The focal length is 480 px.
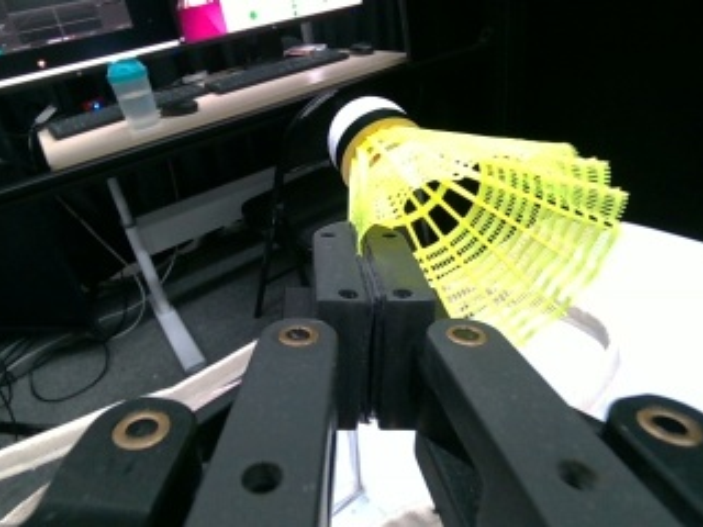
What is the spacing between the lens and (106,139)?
1.062 metres

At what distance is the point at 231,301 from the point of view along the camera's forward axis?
1698 millimetres

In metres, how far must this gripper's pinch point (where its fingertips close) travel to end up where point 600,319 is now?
0.135

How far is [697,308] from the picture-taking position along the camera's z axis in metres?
0.490

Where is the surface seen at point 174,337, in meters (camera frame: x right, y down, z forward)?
(-0.592, 0.246, 1.558)

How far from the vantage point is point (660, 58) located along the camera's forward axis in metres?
0.994

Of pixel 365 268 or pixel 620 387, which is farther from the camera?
pixel 620 387

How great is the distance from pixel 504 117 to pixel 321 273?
1.371 meters

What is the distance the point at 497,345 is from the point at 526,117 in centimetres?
142.9

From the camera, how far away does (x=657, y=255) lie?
570 mm

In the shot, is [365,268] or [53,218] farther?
[53,218]

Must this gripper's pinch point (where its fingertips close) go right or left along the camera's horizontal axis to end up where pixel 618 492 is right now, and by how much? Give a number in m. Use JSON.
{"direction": "right", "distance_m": 0.024}

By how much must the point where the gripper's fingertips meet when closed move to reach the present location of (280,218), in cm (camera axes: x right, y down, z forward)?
(-18.4, -12.1, 107.9)

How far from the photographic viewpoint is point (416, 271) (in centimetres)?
9.4

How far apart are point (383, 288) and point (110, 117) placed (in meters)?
1.367

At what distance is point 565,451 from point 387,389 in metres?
0.037

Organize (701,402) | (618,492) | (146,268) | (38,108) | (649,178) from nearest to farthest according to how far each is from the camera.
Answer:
1. (618,492)
2. (701,402)
3. (649,178)
4. (38,108)
5. (146,268)

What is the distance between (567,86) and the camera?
120.5 centimetres

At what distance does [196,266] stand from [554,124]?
4.570 feet

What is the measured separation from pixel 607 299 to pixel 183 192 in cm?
149.9

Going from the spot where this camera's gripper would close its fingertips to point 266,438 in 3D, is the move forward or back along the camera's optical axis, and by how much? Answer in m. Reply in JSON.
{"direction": "back", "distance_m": 0.059}

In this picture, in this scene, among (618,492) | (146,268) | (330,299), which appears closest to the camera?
(618,492)

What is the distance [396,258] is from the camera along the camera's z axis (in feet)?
0.329

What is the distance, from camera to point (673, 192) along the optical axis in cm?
107.4

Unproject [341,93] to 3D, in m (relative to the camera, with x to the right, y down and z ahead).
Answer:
(-0.024, -0.379, 1.061)

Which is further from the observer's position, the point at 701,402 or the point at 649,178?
the point at 649,178

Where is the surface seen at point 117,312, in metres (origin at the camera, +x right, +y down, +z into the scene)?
(-0.884, 0.186, 1.744)
